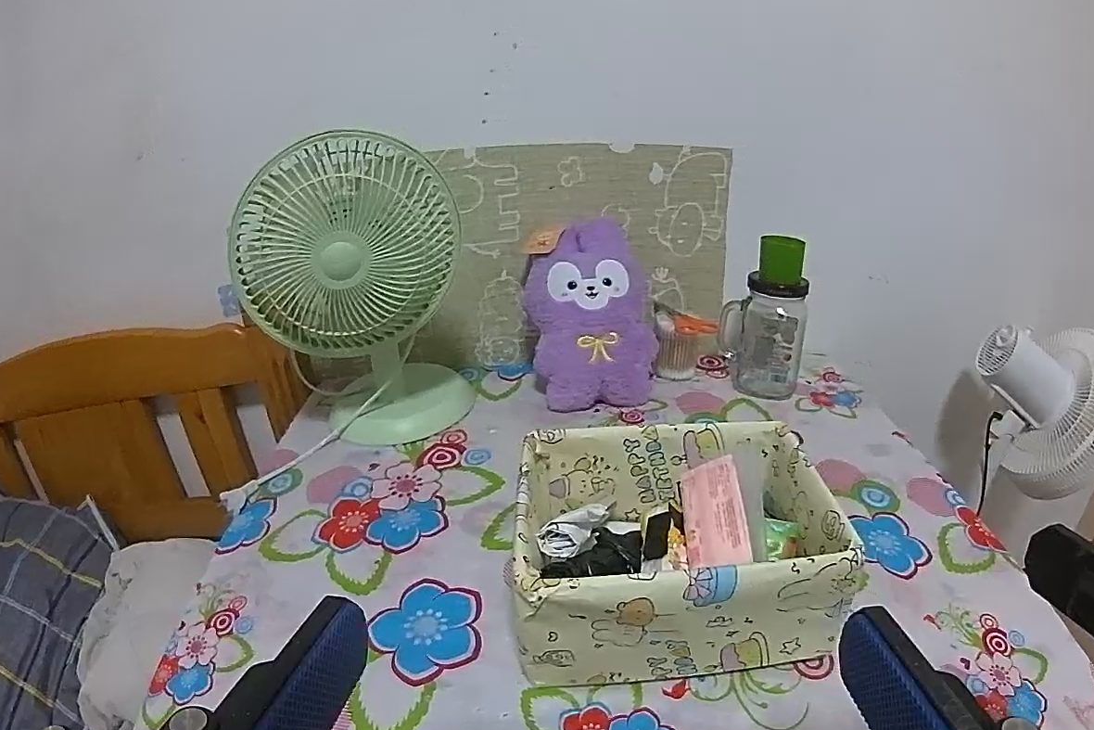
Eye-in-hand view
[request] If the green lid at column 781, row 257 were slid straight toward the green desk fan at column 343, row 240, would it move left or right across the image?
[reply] Left
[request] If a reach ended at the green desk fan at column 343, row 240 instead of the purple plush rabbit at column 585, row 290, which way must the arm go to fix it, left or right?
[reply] Right
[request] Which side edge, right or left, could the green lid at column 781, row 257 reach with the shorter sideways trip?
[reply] Right
